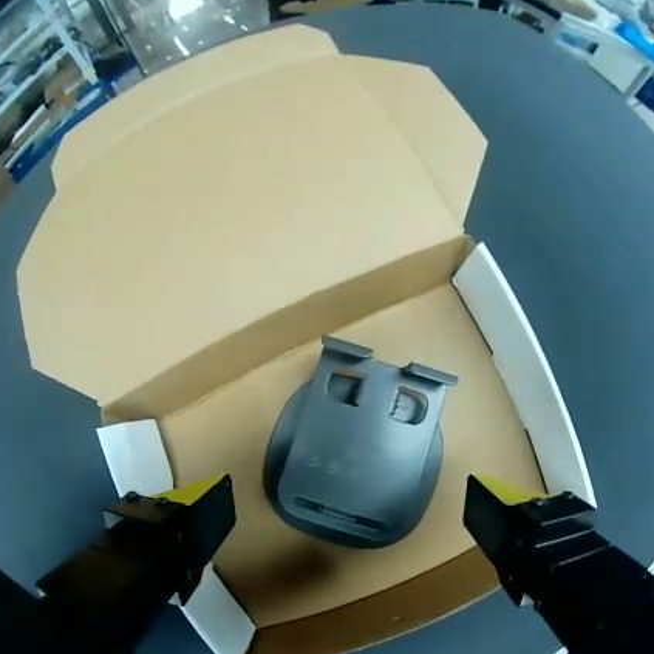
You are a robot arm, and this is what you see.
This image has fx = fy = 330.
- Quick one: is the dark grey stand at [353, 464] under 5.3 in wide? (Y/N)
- Y
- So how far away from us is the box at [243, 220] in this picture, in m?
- 0.126 m
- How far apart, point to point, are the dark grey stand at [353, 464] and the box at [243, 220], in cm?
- 11.6 cm
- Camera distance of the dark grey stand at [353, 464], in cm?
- 13.5 cm
